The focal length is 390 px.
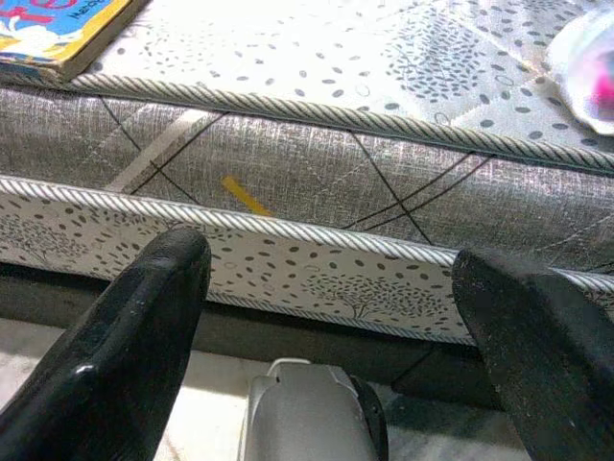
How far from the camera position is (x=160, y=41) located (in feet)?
0.745

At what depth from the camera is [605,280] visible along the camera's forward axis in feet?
0.711

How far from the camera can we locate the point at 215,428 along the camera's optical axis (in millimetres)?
482

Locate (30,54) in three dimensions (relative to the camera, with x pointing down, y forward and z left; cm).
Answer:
(-9.4, 20.2, 14.5)

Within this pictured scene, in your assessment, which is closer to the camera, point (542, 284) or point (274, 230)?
point (542, 284)

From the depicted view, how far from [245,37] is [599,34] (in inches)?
8.53

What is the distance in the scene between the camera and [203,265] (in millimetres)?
94

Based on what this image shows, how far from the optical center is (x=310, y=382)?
0.230 m

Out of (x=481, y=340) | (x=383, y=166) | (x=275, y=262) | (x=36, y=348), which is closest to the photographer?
(x=481, y=340)

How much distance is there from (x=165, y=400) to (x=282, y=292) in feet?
0.767

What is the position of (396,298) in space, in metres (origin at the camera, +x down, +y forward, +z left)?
(0.047, 0.281, -0.064)

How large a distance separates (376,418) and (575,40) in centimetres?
25.4

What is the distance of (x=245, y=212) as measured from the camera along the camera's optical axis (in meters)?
0.231

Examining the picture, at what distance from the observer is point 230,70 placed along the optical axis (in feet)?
0.706

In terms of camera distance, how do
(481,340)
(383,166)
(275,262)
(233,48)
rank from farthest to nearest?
(275,262) > (233,48) > (383,166) > (481,340)

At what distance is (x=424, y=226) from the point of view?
8.37 inches

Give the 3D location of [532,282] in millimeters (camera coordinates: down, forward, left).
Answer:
(9, 70, -41)

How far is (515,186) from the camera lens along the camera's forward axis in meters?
0.193

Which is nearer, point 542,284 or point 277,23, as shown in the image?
point 542,284

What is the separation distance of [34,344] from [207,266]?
574 mm

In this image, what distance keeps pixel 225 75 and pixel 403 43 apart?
0.384 ft

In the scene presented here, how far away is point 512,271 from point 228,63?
0.642 feet

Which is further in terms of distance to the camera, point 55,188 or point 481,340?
point 55,188
